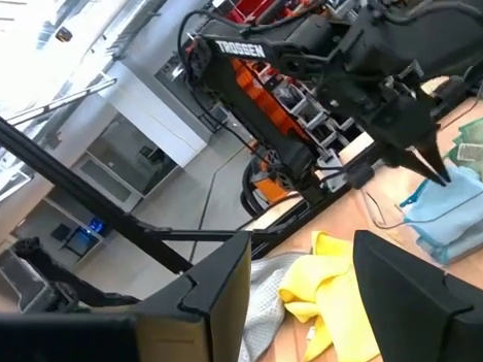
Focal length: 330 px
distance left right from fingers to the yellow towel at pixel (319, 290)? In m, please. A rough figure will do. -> 0.07m to the right
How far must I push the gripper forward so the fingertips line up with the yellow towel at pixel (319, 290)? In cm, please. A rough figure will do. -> 32cm
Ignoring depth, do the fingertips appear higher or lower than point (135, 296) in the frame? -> higher
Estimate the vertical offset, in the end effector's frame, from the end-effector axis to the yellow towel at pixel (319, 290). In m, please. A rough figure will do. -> 0.27m down
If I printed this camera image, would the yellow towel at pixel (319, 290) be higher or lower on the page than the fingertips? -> lower
